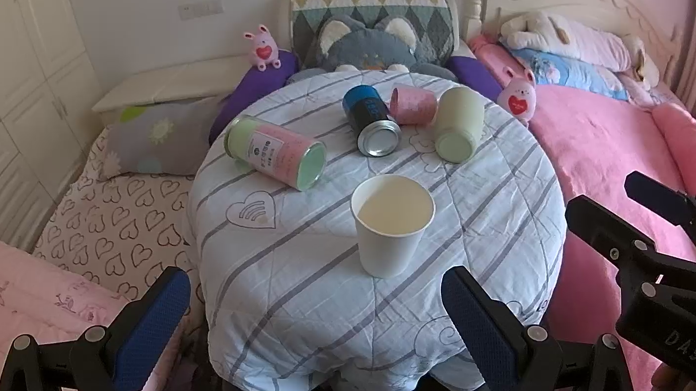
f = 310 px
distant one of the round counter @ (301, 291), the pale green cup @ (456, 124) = pale green cup
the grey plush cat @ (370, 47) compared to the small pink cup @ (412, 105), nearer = small pink cup
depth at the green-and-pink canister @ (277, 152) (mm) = 362
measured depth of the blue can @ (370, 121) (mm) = 393
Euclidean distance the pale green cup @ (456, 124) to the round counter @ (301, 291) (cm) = 28.6
